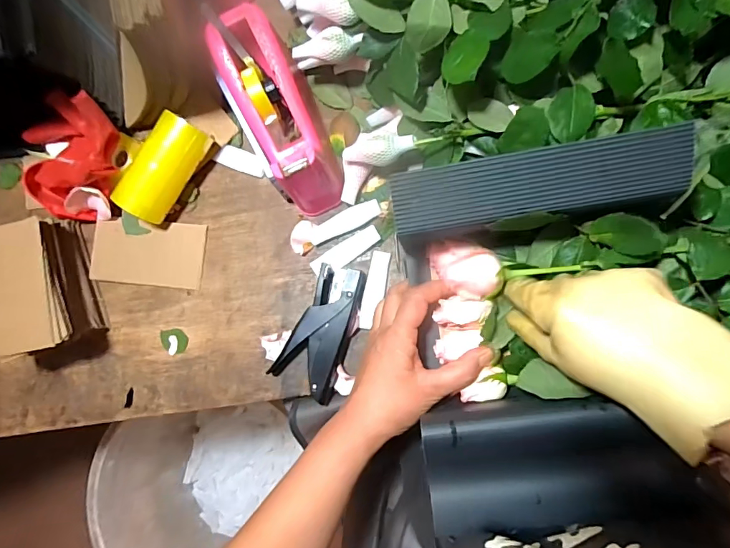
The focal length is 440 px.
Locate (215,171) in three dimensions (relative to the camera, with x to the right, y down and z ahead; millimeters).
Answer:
(-181, -124, 544)

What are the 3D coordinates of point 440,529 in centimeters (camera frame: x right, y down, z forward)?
(6.2, 20.7, 35.8)

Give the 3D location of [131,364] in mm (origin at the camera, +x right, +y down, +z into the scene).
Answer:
(-281, 109, 541)

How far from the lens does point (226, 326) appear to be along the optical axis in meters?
0.527

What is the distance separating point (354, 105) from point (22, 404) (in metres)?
0.537

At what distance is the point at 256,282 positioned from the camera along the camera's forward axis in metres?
0.534

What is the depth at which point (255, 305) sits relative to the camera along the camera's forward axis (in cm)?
53.2

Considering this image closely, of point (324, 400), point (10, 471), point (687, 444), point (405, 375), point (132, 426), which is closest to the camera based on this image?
point (687, 444)

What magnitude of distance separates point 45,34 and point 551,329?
55.2cm

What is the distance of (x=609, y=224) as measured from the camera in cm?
33.6

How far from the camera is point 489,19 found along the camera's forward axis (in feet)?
1.311

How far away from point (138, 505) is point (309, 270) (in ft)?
2.998

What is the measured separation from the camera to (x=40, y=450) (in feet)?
5.183

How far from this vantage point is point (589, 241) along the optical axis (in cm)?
35.5

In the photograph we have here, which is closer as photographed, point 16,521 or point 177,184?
point 177,184

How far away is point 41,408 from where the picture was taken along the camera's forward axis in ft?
1.799

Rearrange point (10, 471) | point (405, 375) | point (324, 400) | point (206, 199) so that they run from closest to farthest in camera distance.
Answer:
point (405, 375) → point (324, 400) → point (206, 199) → point (10, 471)

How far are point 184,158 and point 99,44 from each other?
0.178m

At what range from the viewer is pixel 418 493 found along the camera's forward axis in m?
0.394

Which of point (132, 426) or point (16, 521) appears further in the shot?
point (16, 521)

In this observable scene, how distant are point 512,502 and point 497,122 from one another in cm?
34.6

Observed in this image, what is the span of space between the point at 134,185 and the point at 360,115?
267 millimetres

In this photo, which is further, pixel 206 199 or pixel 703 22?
pixel 206 199
